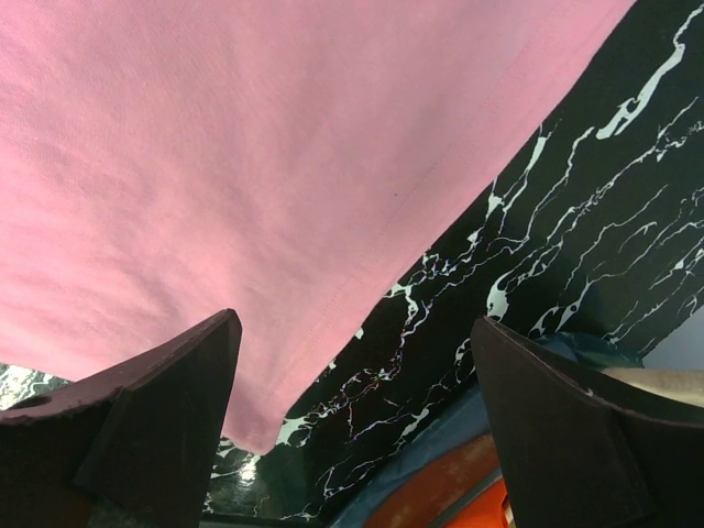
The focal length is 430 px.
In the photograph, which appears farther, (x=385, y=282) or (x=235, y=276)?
(x=385, y=282)

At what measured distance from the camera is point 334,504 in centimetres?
33.8

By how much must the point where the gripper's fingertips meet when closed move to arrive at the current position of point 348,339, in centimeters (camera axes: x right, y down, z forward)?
(-0.3, 2.0, 9.2)

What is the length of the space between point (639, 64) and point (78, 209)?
0.822ft

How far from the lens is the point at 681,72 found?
0.678 feet

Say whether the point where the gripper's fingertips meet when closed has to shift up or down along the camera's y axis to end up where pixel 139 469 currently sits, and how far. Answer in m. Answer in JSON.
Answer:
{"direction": "down", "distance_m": 0.019}

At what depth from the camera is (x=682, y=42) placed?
7.80 inches

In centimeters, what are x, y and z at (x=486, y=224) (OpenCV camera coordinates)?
(6.8, -2.3, 22.5)

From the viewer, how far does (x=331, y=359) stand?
24.6cm

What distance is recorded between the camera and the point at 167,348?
4.25 inches

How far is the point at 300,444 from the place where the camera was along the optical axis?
28.3cm

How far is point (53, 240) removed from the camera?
16.6cm

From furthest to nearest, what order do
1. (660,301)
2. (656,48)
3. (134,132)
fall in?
1. (660,301)
2. (656,48)
3. (134,132)

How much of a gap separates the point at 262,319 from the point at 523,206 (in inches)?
5.78

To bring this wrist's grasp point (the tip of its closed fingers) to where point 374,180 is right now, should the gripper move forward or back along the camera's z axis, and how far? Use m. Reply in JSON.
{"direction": "forward", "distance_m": 0.043}

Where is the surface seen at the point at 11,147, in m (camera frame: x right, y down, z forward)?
(-0.118, -0.041, 0.145)

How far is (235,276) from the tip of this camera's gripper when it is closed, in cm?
7.5

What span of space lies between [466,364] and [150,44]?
245 mm

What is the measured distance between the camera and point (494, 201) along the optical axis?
0.714 ft

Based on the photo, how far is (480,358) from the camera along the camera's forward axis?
136mm

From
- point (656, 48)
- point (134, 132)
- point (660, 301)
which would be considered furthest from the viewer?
point (660, 301)

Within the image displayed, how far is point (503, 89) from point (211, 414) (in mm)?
170

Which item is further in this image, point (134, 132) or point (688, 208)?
point (688, 208)

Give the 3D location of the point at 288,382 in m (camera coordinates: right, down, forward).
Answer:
(-0.039, 0.065, 0.246)

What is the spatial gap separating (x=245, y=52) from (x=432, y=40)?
7.1 cm

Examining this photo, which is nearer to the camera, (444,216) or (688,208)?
(444,216)

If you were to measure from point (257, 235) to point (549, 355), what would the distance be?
0.131 metres
